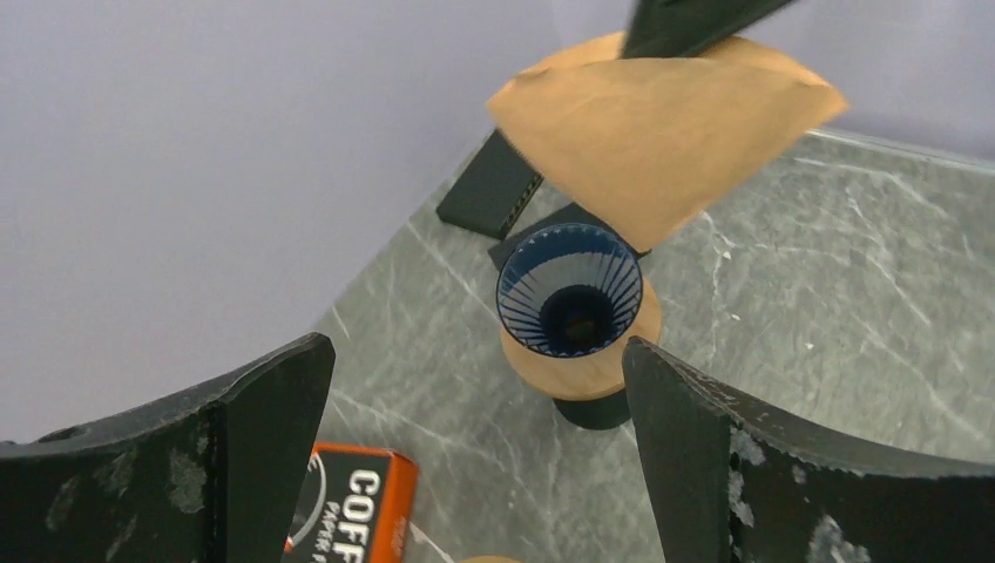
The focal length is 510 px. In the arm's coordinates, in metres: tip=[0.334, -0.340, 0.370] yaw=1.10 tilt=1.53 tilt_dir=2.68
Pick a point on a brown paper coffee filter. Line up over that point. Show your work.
Brown paper coffee filter: pixel (648, 134)
Going straight down, the gripper lands at: (596, 548)
Gap right in the image ≈ 0.066 m
Gap up in the image ≈ 0.100 m
Image right, in the arm's axes = (cos(yaw), sin(yaw)) = (cos(1.10), sin(1.10)) = (0.454, 0.891)
Image up, in the arm's axes = (-sin(yaw), cos(yaw)) = (-0.891, 0.454)
Move = gap right × image right + gap up × image up = 0.066 × (0.454, 0.891) + 0.100 × (-0.891, 0.454) = (-0.059, 0.104) m
New position = tip + move = (0.334, -0.340) + (-0.059, 0.104) = (0.275, -0.236) m
Length of the move = √((-0.059)² + 0.104²) = 0.120 m
Lined up before the move (within 0.02 m)? 0.120 ≥ 0.02, so no
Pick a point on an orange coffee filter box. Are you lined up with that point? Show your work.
Orange coffee filter box: pixel (357, 489)
Going straight down, the gripper lands at: (596, 548)
Gap right in the image ≈ -0.202 m
Gap up in the image ≈ 0.046 m
Image right, in the arm's axes = (cos(yaw), sin(yaw)) = (cos(1.10), sin(1.10)) = (0.454, 0.891)
Image up, in the arm's axes = (-sin(yaw), cos(yaw)) = (-0.891, 0.454)
Move = gap right × image right + gap up × image up = -0.202 × (0.454, 0.891) + 0.046 × (-0.891, 0.454) = (-0.133, -0.159) m
New position = tip + move = (0.334, -0.340) + (-0.133, -0.159) = (0.201, -0.499) m
Length of the move = √((-0.133)² + (-0.159)²) = 0.207 m
Lined up (within 0.02 m)? 0.207 ≥ 0.02, so no
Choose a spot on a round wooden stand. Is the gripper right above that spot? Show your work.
Round wooden stand: pixel (582, 381)
Going straight down, the gripper lands at: (596, 548)
Gap right in the image ≈ 0.014 m, after correcting for the viewing angle (in raw pixels, the point is left of the landing spot)
Gap up in the image ≈ 0.082 m
Image right, in the arm's axes = (cos(yaw), sin(yaw)) = (cos(1.10), sin(1.10)) = (0.454, 0.891)
Image up, in the arm's axes = (-sin(yaw), cos(yaw)) = (-0.891, 0.454)
Move = gap right × image right + gap up × image up = 0.014 × (0.454, 0.891) + 0.082 × (-0.891, 0.454) = (-0.067, 0.050) m
New position = tip + move = (0.334, -0.340) + (-0.067, 0.050) = (0.267, -0.290) m
Length of the move = √((-0.067)² + 0.050²) = 0.084 m
Lined up (within 0.02 m)? 0.084 ≥ 0.02, so no
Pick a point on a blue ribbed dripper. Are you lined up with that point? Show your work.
Blue ribbed dripper: pixel (572, 276)
Going straight down, the gripper lands at: (596, 548)
Gap right in the image ≈ 0.015 m, after correcting for the viewing angle (in raw pixels, the point is left of the landing spot)
Gap up in the image ≈ 0.160 m
Image right, in the arm's axes = (cos(yaw), sin(yaw)) = (cos(1.10), sin(1.10)) = (0.454, 0.891)
Image up, in the arm's axes = (-sin(yaw), cos(yaw)) = (-0.891, 0.454)
Move = gap right × image right + gap up × image up = 0.015 × (0.454, 0.891) + 0.160 × (-0.891, 0.454) = (-0.136, 0.086) m
New position = tip + move = (0.334, -0.340) + (-0.136, 0.086) = (0.198, -0.254) m
Length of the move = √((-0.136)² + 0.086²) = 0.161 m
Lined up (within 0.02 m)? 0.161 ≥ 0.02, so no
